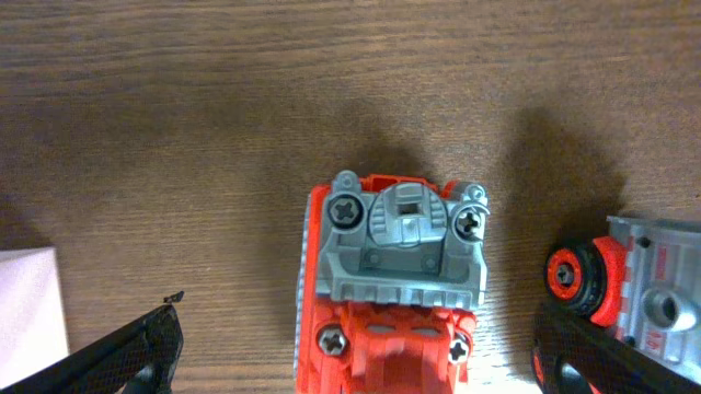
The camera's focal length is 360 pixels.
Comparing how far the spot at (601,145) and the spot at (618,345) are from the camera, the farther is the spot at (601,145).
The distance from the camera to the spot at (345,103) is 170 millimetres.
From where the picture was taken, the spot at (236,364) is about 174 millimetres away.
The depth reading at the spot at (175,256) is 171 millimetres.
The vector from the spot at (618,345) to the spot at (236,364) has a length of 161 millimetres.
